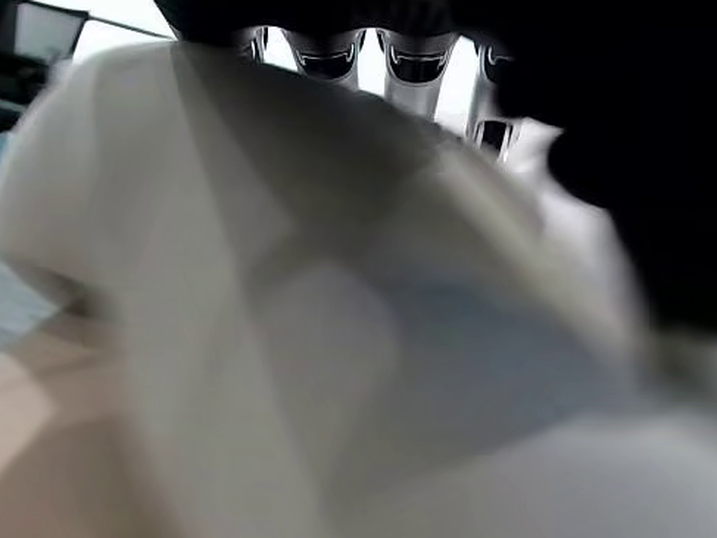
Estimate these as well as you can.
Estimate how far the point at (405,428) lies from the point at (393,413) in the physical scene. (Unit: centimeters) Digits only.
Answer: 0.3
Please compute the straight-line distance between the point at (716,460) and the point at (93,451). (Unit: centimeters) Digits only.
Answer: 10.8
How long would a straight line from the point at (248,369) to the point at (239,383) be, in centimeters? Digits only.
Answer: 0.3
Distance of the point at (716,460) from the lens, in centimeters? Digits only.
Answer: 7.0
